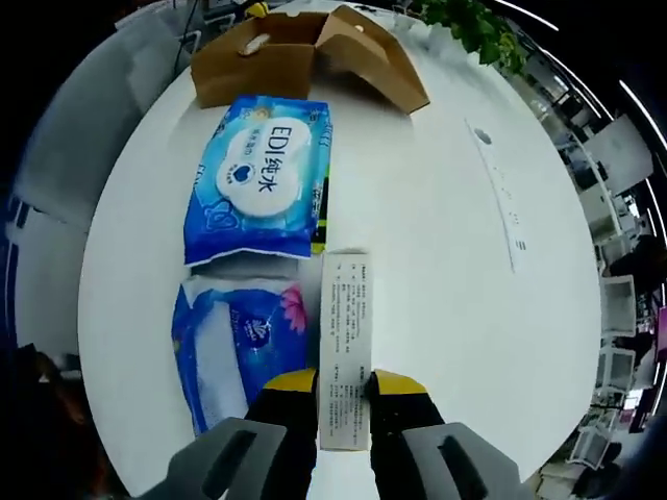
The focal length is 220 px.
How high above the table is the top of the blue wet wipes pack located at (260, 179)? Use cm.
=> Measured up from the table, the highest point of the blue wet wipes pack located at (260, 179) is at 4.0 cm.
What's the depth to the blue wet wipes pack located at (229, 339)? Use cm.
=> The camera's distance to the blue wet wipes pack located at (229, 339) comes out to 10.3 cm.
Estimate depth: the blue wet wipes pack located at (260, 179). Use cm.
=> From where the picture was taken, the blue wet wipes pack located at (260, 179) is about 15.2 cm away.
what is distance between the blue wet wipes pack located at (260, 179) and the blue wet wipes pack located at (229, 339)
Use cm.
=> Measured in 3D, the distance from the blue wet wipes pack located at (260, 179) to the blue wet wipes pack located at (229, 339) is 11.7 cm.
